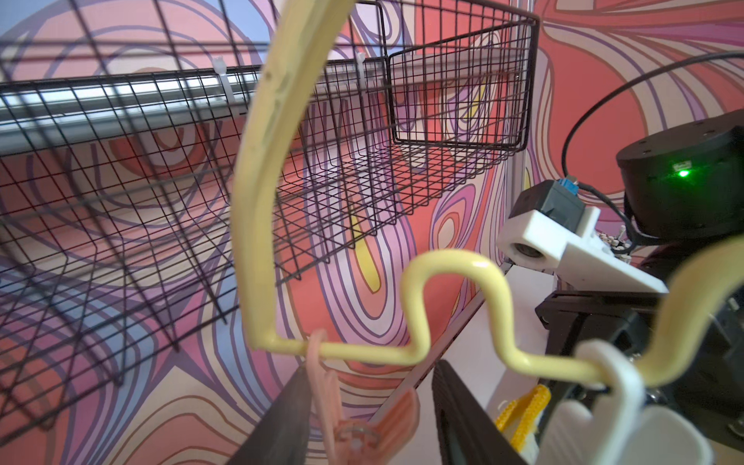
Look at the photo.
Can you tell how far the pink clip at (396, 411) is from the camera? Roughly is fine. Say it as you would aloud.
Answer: ten centimetres
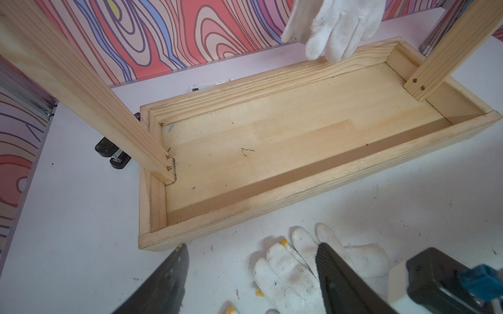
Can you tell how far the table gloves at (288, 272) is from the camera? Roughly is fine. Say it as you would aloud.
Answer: twenty-three centimetres
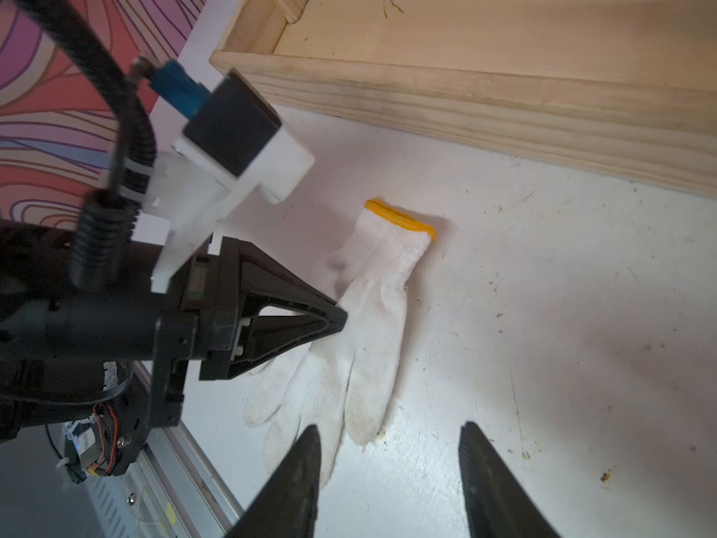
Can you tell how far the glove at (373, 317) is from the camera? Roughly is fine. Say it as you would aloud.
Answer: twenty-two centimetres
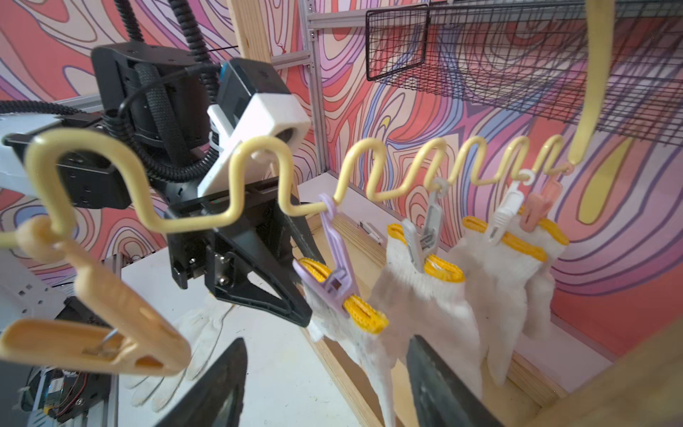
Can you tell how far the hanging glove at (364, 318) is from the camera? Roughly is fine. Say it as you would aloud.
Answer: fourteen centimetres
